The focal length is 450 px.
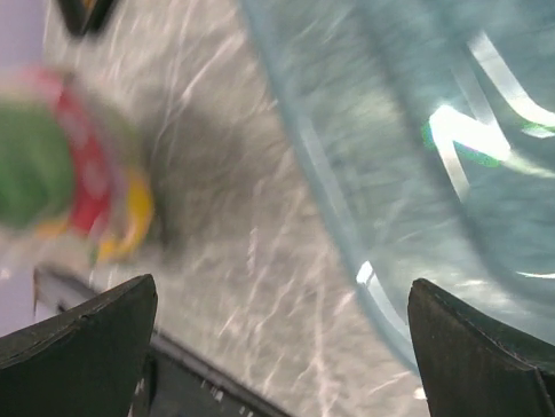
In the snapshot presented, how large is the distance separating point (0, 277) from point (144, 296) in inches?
29.54

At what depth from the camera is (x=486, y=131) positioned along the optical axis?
0.831 feet

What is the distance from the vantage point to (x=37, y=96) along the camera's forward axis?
1.213ft

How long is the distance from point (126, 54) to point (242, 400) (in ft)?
1.326

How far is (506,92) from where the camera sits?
24.5cm

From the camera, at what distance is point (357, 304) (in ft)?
1.053

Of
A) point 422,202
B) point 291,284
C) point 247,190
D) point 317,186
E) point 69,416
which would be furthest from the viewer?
point 247,190

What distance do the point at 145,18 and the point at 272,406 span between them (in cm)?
41.9

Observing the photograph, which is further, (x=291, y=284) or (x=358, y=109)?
(x=291, y=284)

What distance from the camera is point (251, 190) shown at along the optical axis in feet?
1.299

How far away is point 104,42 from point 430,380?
1.891 feet

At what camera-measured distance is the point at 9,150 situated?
0.336m

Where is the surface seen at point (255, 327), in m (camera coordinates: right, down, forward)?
(-0.019, 0.106, 0.400)

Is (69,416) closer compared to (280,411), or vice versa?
(69,416)

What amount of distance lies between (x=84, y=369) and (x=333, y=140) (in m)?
0.260

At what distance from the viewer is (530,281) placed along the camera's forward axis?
9.40 inches

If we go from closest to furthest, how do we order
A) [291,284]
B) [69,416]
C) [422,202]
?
[69,416], [422,202], [291,284]

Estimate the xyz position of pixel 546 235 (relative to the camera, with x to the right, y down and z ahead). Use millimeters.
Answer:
(144, 14, 233)

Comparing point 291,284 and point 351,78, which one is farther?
point 291,284

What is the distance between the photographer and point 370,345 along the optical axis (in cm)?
31.5

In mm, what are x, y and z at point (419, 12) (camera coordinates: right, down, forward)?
(88, -121, 280)

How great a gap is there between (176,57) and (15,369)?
430 millimetres

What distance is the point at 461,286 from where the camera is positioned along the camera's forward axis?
267 mm
